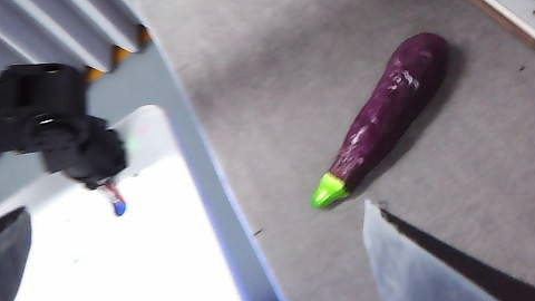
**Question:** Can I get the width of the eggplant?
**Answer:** About 1.5 inches across.

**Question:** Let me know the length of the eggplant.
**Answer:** Roughly 6.0 inches.

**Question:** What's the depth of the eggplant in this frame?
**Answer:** 15.6 inches or so.

